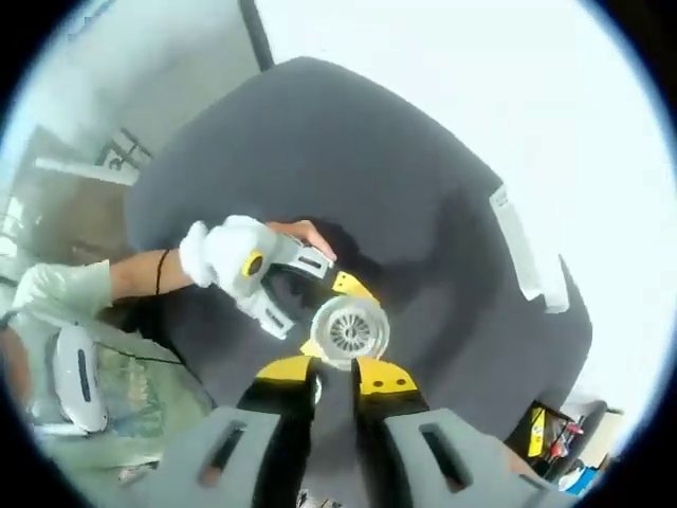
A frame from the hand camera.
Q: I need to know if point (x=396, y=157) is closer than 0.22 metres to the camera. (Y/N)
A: N
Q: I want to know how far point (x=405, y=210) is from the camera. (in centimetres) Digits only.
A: 34.3
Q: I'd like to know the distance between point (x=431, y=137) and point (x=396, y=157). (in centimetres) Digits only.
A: 10.4
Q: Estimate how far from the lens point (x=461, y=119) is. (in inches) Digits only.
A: 13.2
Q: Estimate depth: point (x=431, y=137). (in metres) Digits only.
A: 0.379
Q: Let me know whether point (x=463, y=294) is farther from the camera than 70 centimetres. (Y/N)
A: N
